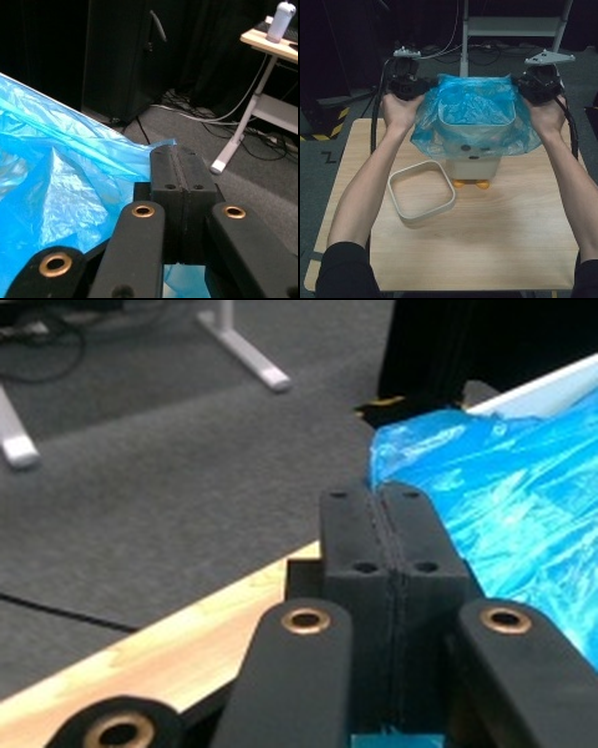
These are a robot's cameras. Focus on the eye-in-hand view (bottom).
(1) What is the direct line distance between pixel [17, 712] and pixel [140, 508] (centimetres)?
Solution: That's roughly 100.4 cm.
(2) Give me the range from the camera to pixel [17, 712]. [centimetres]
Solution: Roughly 38.7 cm from the viewpoint.
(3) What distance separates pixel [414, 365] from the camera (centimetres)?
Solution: About 153.9 cm from the camera.
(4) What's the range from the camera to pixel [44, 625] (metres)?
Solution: Approximately 1.131 m.
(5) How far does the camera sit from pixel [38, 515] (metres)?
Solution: I'd estimate 1.317 m.
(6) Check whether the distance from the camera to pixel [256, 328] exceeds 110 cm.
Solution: Yep.
